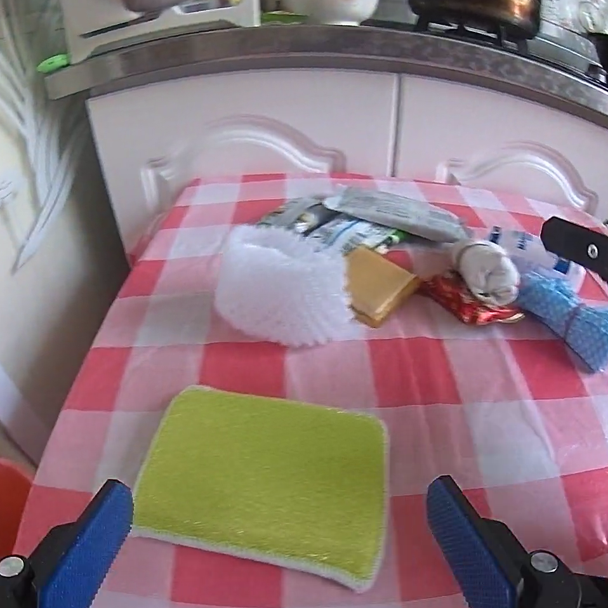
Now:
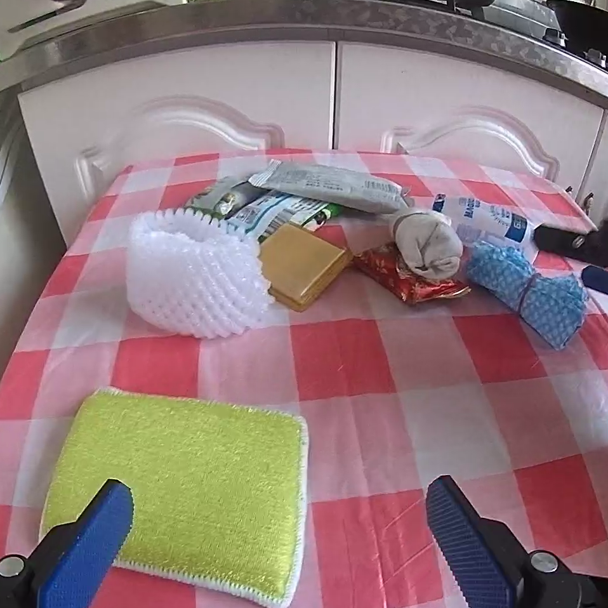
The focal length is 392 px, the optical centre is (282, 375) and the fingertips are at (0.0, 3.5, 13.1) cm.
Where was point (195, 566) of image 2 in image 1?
[282, 549]
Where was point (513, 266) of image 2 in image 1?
[561, 296]
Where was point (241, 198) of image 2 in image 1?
[315, 219]
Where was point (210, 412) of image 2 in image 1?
[300, 412]
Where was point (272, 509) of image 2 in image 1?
[356, 500]
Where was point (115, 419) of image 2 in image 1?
[207, 415]
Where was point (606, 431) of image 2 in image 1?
out of view
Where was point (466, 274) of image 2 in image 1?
[518, 301]
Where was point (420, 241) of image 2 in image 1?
[485, 271]
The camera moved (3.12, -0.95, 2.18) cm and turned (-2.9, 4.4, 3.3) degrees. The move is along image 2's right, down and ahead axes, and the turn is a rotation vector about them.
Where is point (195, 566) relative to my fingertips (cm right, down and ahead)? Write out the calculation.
Match in image 1: (282, 549)
Lens distortion: too large to triangulate
Estimated depth ≈ 14.7 cm
Right of the camera ≈ -3.7 cm
Down from the camera ≈ 8.0 cm
Offset = (right, down, depth) − fingertips = (-3.7, 8.0, 14.7) − (0.0, 3.5, 13.1) = (-3.7, 4.5, 1.6) cm
Would closing now pinch that exact spot? no
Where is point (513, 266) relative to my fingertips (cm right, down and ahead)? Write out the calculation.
Match in image 1: (561, 296)
Lens distortion: too large to triangulate
Estimated depth ≈ 23.0 cm
Right of the camera ≈ 16.0 cm
Down from the camera ≈ -7.6 cm
Offset = (right, down, depth) − fingertips = (16.0, -7.6, 23.0) − (0.0, 3.5, 13.1) = (16.0, -11.1, 9.9) cm
Would closing now pinch that exact spot? no
